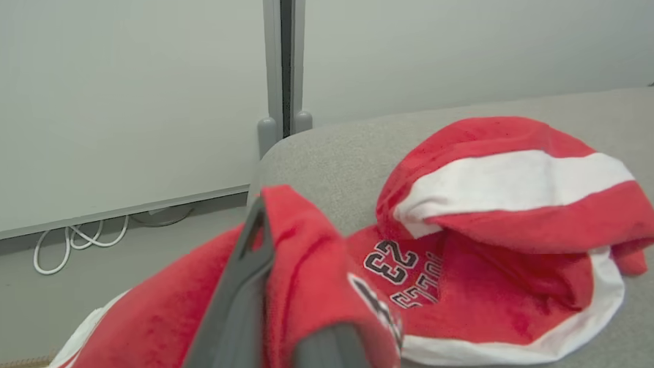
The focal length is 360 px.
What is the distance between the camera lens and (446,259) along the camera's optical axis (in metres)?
0.255

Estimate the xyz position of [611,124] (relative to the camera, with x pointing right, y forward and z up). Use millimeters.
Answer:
(346, 468, 73)

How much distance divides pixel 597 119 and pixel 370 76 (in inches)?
15.51

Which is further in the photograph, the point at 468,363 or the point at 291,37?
the point at 291,37

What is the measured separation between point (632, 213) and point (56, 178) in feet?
2.632

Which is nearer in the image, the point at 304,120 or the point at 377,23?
the point at 377,23

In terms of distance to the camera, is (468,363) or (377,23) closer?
(468,363)

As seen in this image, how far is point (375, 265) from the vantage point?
260 mm

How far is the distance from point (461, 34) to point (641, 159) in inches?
18.25

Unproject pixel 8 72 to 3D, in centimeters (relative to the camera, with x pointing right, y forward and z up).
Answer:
(-50.1, 49.2, 17.7)

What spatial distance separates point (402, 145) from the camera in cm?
42.2

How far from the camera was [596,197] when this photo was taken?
0.785 ft

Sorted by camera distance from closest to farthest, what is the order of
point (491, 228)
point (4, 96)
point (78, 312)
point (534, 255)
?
point (491, 228), point (534, 255), point (4, 96), point (78, 312)

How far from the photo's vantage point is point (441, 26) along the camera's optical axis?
0.738 meters

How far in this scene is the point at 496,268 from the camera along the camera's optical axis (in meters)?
0.248

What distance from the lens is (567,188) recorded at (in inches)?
9.15

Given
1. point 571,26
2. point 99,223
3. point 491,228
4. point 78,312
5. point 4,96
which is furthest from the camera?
point 571,26

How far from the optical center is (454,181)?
0.682 feet

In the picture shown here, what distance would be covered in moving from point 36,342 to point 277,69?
65.4 centimetres

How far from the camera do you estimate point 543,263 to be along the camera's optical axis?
234 mm

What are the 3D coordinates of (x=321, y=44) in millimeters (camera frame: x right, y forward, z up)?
(-11, 671, 261)

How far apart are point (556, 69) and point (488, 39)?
0.820 feet

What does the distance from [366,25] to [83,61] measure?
0.500 metres
